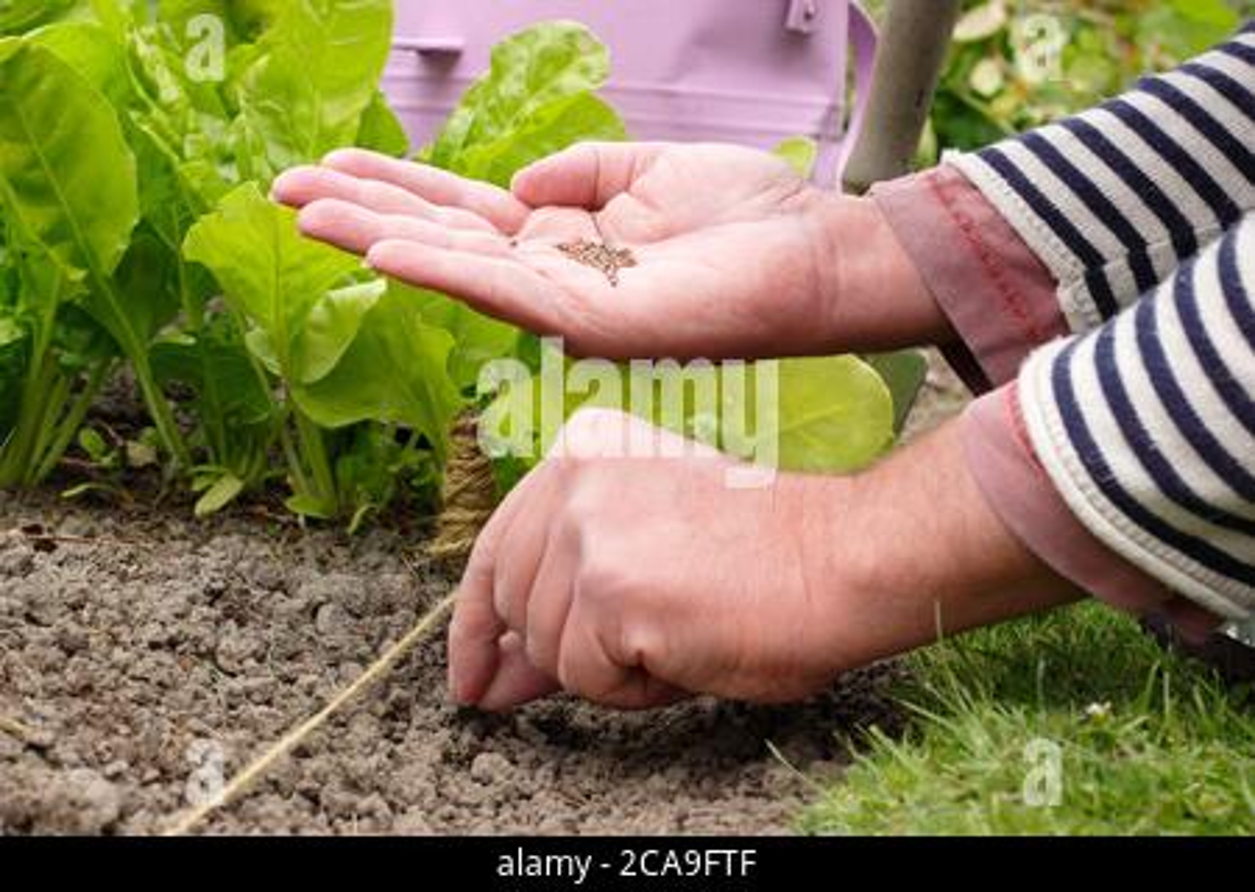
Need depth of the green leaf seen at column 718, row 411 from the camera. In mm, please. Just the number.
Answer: 1070
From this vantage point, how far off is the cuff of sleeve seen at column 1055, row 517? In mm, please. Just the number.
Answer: 892
